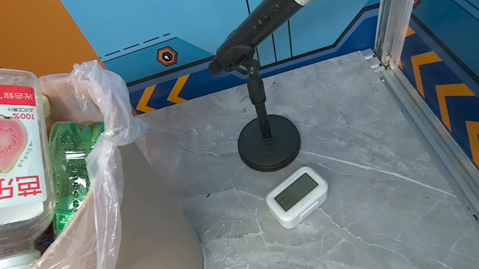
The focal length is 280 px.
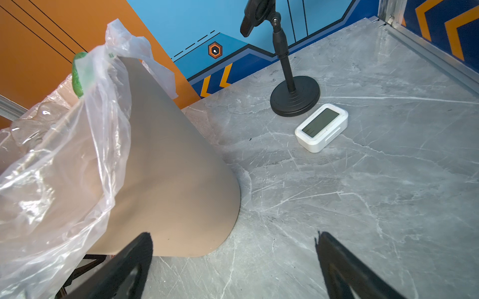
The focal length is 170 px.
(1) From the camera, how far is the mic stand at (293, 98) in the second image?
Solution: 38.8 cm
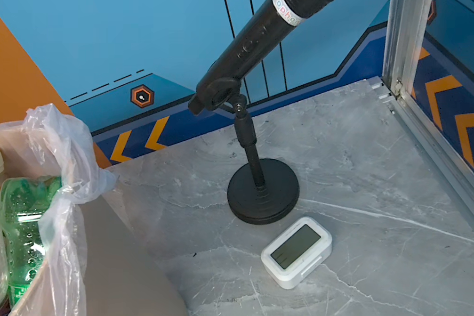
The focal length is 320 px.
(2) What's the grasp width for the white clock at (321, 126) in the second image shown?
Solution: 5.9 cm
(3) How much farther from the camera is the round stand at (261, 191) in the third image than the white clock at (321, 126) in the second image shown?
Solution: 18.7 cm
